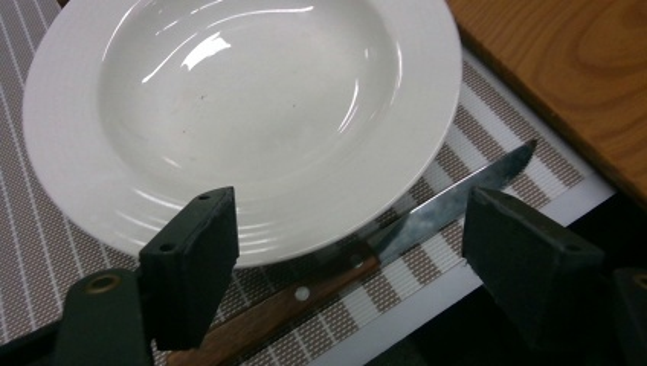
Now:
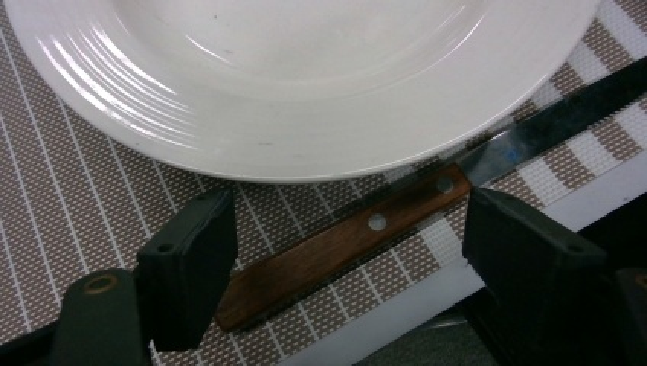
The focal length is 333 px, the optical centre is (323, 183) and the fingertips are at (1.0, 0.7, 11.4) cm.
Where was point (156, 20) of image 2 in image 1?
[138, 139]
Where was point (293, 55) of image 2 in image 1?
[242, 161]
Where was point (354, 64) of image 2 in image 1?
[289, 168]
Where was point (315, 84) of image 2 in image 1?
[257, 187]
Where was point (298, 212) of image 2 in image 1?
[248, 293]
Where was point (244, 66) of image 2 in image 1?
[204, 171]
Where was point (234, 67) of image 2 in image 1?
[196, 174]
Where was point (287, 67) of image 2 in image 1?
[237, 172]
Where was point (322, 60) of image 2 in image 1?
[265, 165]
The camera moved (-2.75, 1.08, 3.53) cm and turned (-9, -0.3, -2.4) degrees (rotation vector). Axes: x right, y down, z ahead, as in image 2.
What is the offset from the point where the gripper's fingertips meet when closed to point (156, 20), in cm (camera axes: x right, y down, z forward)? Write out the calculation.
In image 1: (138, 139)
Lens distortion: small
Corrected for the turn = (138, 139) rotated by (9, 0.3, 2.4) degrees = (137, 76)
Parallax in y = 76 − 20 = 56 px
Pixels from centre = 76 − 183 = -107 px
Depth = (focal length × move down − pixels from centre × move ahead) / parallax = (333 × 1.08 − (-107) × 3.53) / 56 = (359.64 − (-377.71)) / 56 = 737.35 / 56 = 13.2 cm
Right of the camera = (x − centre x) × depth / focal length = (156 − 323) × 13.2 / 333 = -6.6 cm
Down from the camera = (y − centre y) × depth / focal length = (20 − 183) × 13.2 / 333 = -6.5 cm
From the fingertips = (right, down, depth) − fingertips = (-6.6, -6.5, 13.2) − (1.0, 0.7, 11.4) = (-7.6, -7.2, 1.8) cm
Is that point where the fingertips would close? no
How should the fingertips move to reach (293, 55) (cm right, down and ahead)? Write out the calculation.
In image 1: (242, 161)
Lens distortion: small
Corrected for the turn = (242, 161) rotated by (9, 0.3, 2.4) degrees = (244, 104)
Parallax in x = 244 − 293 = -49 px
Pixels from centre = 244 − 323 = -79 px
Depth = (focal length × move right − pixels from centre × move ahead) / parallax = (333 × (-2.75) − (-79) × 3.53) / (-49) = (-915.75 − (-278.87)) / (-49) = -636.88 / (-49) = 13.0 cm
Right of the camera = (x − centre x) × depth / focal length = (293 − 323) × 13.0 / 333 = -1.2 cm
Down from the camera = (y − centre y) × depth / focal length = (55 − 183) × 13.0 / 333 = -5.0 cm
From the fingertips = (right, down, depth) − fingertips = (-1.2, -5.0, 13.0) − (1.0, 0.7, 11.4) = (-2.2, -5.7, 1.6) cm
Is that point where the fingertips would close? no
